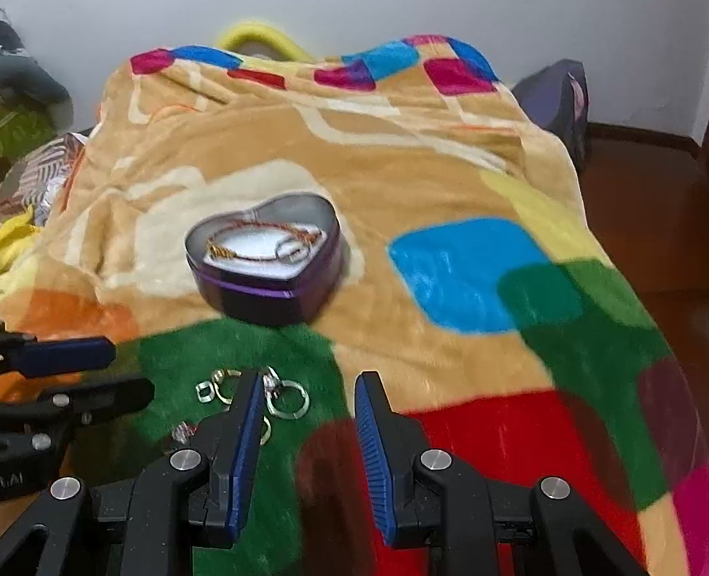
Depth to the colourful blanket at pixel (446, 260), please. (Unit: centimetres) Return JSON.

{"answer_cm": 25.0}

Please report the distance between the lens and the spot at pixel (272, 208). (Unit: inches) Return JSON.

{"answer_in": 10.6}

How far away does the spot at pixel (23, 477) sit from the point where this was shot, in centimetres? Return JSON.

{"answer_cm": 7.7}

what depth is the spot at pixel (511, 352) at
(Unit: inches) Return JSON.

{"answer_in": 7.7}

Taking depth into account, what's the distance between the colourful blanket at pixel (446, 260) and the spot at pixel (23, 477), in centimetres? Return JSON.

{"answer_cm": 24.3}

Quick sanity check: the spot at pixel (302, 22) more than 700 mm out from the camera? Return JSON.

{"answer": true}

